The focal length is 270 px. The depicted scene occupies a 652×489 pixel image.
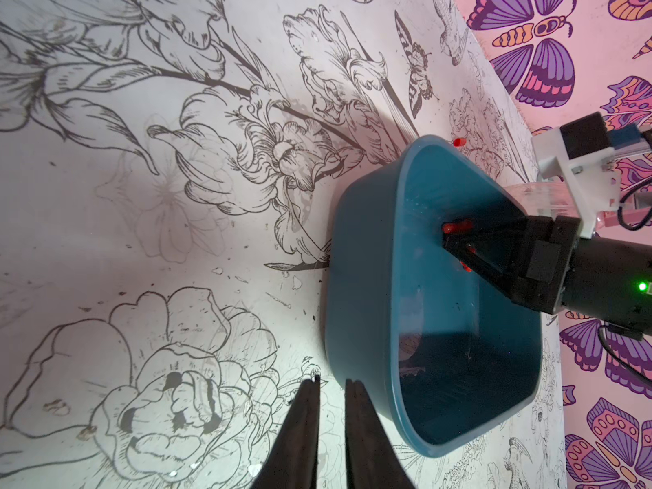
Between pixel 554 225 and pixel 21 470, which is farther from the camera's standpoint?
pixel 554 225

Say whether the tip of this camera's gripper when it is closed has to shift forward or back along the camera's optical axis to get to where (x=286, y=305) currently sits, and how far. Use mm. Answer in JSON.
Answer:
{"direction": "forward", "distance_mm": 70}

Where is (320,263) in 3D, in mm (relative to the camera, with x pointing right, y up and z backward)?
(-4, -12, -183)

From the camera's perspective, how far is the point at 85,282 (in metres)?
0.111

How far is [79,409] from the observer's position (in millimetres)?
107

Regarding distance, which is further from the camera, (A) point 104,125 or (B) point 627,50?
(B) point 627,50

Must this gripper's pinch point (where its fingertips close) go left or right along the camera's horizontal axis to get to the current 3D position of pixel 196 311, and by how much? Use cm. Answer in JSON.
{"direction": "left", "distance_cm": 6.5}

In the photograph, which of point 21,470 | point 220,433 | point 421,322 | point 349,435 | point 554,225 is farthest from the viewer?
point 421,322

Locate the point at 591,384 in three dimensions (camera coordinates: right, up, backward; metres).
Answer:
(0.556, -0.274, -0.560)

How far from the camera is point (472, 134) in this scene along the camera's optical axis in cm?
36.2

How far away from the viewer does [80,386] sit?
0.108 metres

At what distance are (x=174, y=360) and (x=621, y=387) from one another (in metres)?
0.797

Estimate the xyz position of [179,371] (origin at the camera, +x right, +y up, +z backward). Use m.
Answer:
(-0.067, -0.054, -0.128)

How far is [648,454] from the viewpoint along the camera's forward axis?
0.487 m

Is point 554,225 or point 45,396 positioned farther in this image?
point 554,225

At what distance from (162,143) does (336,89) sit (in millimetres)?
131

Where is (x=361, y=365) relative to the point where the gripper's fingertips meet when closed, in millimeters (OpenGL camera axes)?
(15, -9, -45)

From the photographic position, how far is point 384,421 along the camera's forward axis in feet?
0.257

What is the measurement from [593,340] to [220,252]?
78.1 cm

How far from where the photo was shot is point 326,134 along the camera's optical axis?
0.642 feet

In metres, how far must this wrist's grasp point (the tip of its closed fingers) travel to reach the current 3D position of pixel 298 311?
0.078

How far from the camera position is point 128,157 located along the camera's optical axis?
122 millimetres

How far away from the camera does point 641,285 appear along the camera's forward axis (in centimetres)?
16.4

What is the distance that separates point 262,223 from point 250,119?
57mm

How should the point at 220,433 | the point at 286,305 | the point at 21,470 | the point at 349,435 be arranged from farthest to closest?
the point at 286,305 → the point at 220,433 → the point at 21,470 → the point at 349,435

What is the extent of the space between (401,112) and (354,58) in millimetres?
65

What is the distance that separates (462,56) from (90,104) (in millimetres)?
419
